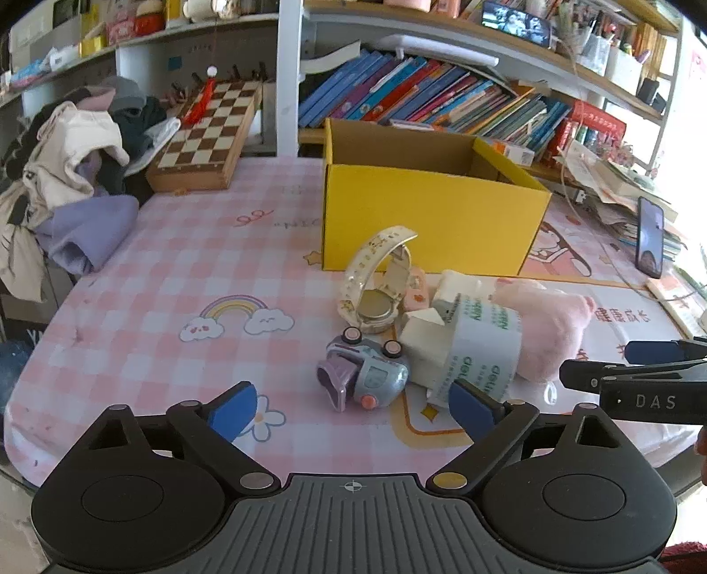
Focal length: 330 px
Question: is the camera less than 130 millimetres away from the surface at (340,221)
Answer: no

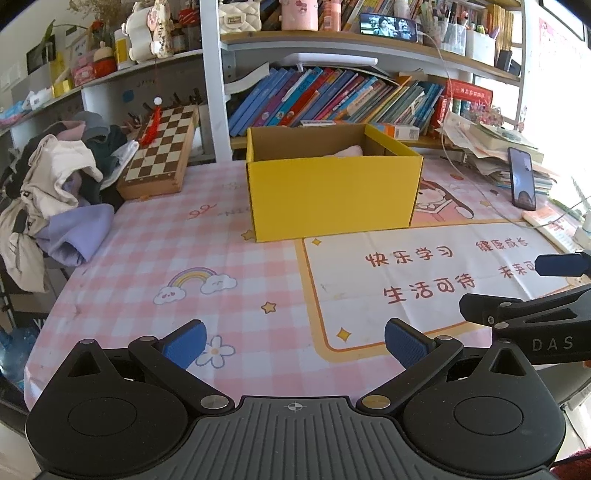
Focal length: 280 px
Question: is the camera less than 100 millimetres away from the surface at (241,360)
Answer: no

